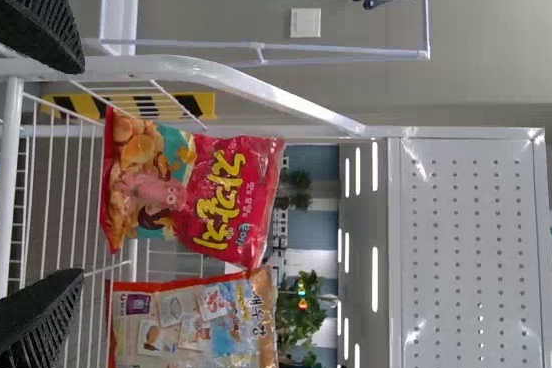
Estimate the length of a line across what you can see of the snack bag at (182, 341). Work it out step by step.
Actual size ≈ 20.0 cm
Endpoints: (110, 344), (275, 338)
Apparent size = √((275 − 110)² + (344 − 338)²) = 165 px
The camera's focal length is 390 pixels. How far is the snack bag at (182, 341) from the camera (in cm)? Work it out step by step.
Depth = focal length × actual size / apparent size = 390 × 20.0 / 165 = 47.3 cm
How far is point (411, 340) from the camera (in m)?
0.48
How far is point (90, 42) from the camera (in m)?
1.32
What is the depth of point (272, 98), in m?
0.36
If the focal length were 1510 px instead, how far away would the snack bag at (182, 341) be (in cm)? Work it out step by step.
Depth = focal length × actual size / apparent size = 1510 × 20.0 / 165 = 183.0 cm
